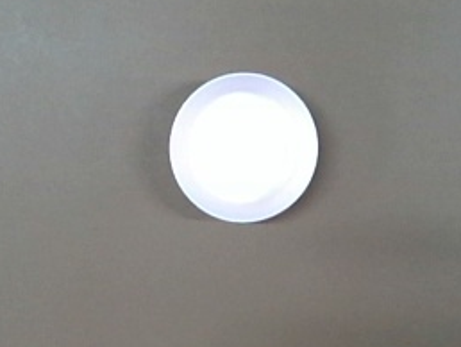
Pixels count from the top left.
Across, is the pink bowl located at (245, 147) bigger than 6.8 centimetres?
Yes.
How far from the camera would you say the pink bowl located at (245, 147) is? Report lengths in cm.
59.6
